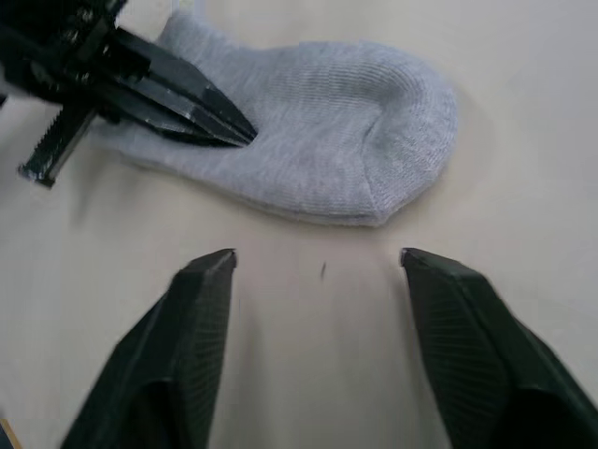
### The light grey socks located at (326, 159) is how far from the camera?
About 0.122 m.

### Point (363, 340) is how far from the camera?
About 0.107 m.

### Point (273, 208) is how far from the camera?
About 0.133 m.

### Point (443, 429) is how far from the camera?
About 0.080 m.

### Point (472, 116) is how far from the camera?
About 0.116 m.

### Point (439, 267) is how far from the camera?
About 0.087 m.

